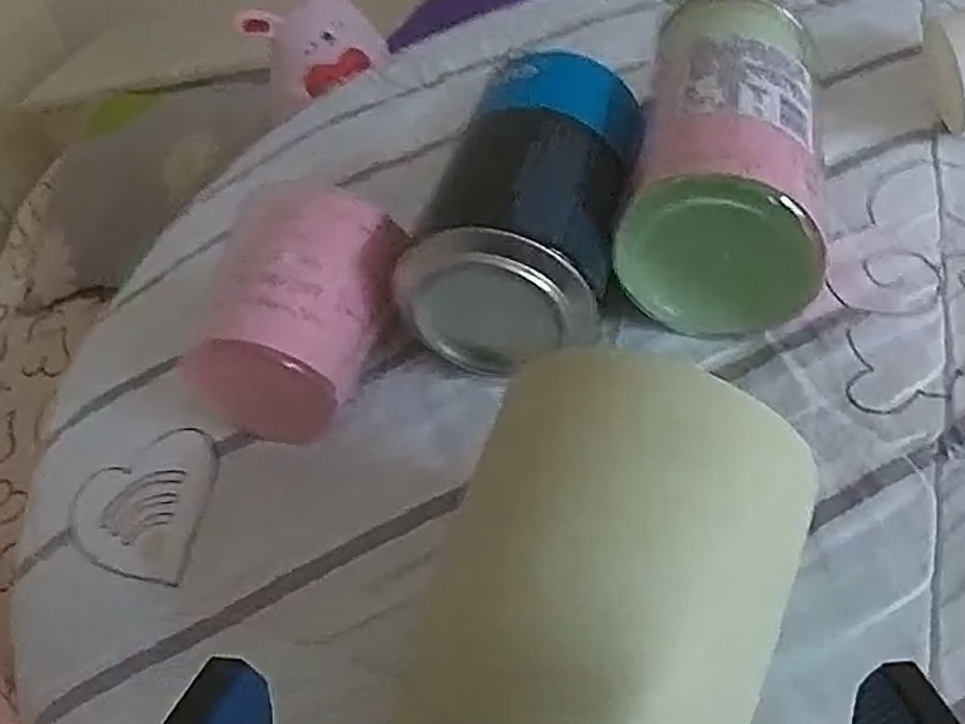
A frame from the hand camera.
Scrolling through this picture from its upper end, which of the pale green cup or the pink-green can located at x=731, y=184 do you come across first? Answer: The pink-green can.
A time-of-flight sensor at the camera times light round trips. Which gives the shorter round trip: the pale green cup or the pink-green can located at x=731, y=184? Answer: The pale green cup.
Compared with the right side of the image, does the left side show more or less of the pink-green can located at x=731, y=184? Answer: Less.
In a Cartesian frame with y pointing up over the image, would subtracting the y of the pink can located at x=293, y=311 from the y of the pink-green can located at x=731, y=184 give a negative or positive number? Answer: Positive.
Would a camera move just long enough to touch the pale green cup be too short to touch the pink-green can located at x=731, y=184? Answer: Yes.
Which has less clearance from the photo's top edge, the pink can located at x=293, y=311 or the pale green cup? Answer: The pink can.
